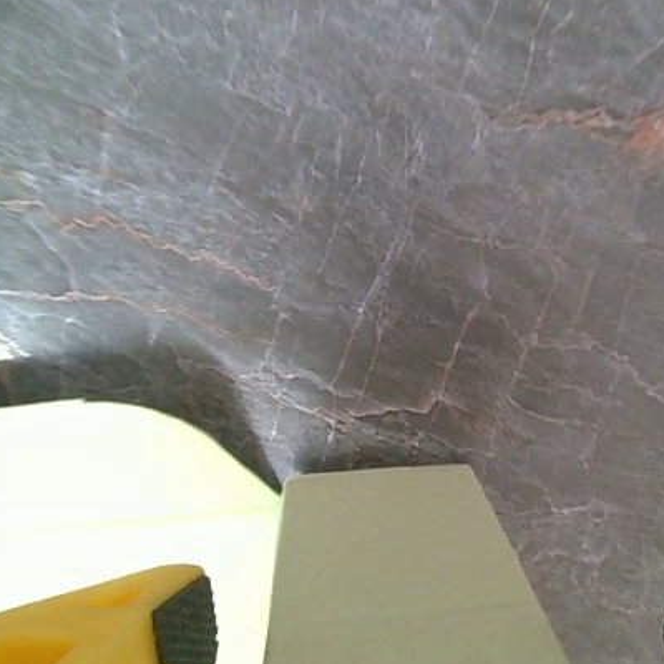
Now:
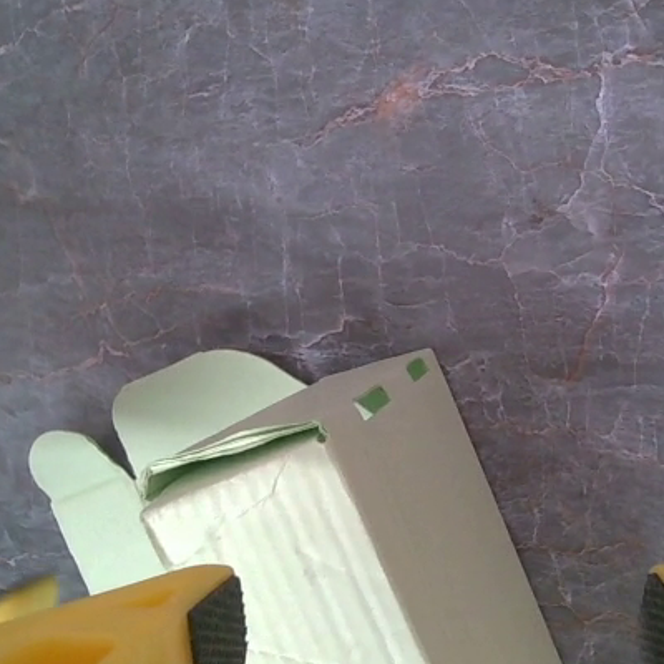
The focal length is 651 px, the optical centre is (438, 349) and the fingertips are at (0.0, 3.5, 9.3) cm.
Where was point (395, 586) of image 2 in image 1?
out of view
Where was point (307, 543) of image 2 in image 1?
out of view
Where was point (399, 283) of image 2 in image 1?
[543, 381]
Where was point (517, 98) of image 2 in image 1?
out of view
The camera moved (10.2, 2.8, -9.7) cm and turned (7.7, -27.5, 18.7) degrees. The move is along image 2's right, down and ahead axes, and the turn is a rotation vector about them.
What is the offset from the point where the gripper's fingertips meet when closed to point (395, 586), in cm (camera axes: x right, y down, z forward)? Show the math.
Match in image 1: out of view, so can't triangulate
Depth ≈ 11.8 cm
Right of the camera = (x - centre x) × depth / focal length = (395 - 438) × 11.8 / 651 = -0.8 cm
Down from the camera = (y - centre y) × depth / focal length = (586 - 349) × 11.8 / 651 = 4.3 cm
Offset = (right, down, depth) - fingertips = (-0.8, 4.3, 11.8) - (0.0, 3.5, 9.3) = (-0.8, 0.8, 2.5) cm
If I closed now, would that point be between the fingertips? no
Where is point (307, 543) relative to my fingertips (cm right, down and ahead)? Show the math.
Match in image 1: out of view, so can't triangulate
Depth ≈ 11.6 cm
Right of the camera = (x - centre x) × depth / focal length = (307 - 438) × 11.6 / 651 = -2.3 cm
Down from the camera = (y - centre y) × depth / focal length = (543 - 349) × 11.6 / 651 = 3.5 cm
Offset = (right, down, depth) - fingertips = (-2.3, 3.5, 11.6) - (0.0, 3.5, 9.3) = (-2.3, 0.0, 2.3) cm
If I closed now, would that point be between the fingertips? no
